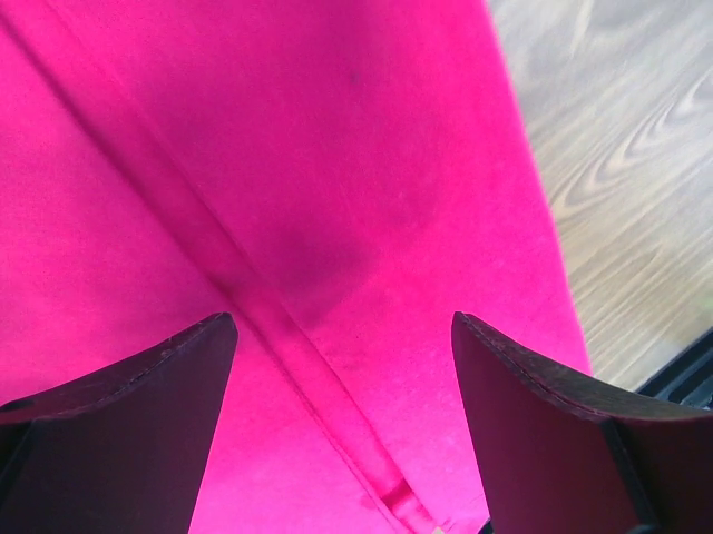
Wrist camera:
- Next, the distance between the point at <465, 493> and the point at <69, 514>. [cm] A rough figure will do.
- Around 24 cm, point to point.
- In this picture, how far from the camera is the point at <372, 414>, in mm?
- Approximately 212 mm.
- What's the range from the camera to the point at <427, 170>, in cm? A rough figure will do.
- 17 cm from the camera.
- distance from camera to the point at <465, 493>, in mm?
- It's about 256 mm away.
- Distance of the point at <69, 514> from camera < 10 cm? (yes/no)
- yes
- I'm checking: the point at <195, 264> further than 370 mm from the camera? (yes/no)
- no
